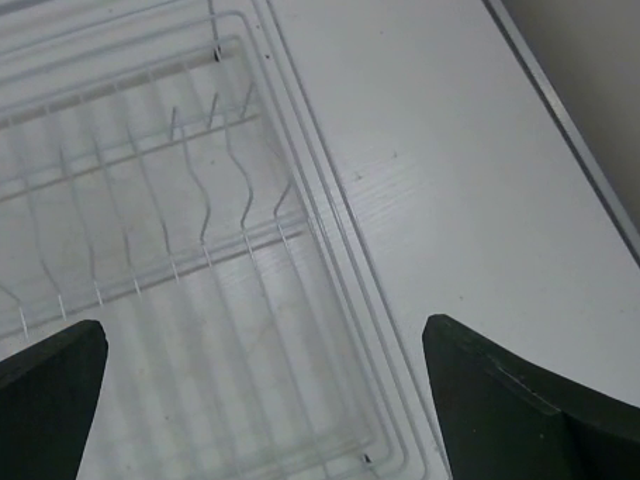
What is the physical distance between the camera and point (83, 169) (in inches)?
17.76

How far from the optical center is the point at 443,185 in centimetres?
47.2

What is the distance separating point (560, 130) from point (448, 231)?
0.142m

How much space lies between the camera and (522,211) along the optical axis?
1.554 ft

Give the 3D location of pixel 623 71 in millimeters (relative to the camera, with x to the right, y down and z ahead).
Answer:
(248, -138, 474)

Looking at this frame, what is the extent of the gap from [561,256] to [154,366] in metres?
0.342

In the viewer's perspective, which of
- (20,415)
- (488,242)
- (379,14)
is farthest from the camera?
(379,14)

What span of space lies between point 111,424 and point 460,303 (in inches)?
11.43

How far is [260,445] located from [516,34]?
0.416 m

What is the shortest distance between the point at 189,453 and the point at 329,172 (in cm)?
25.1

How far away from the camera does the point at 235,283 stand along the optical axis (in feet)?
1.457

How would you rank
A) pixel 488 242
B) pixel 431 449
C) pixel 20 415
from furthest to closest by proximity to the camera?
1. pixel 488 242
2. pixel 431 449
3. pixel 20 415

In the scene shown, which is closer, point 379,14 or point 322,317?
point 322,317

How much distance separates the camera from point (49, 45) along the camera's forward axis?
469mm

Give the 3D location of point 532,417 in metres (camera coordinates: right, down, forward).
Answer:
(0.032, 0.027, 0.086)

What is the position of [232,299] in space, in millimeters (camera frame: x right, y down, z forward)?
(-70, 47, 441)

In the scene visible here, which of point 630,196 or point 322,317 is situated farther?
point 630,196

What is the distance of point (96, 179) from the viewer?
451 mm

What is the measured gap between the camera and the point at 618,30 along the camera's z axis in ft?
1.523

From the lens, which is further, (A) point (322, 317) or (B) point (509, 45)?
(B) point (509, 45)

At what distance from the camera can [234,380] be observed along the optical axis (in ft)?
1.405

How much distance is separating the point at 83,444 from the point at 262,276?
31.9 cm

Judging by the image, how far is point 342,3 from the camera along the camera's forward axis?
50.1 centimetres
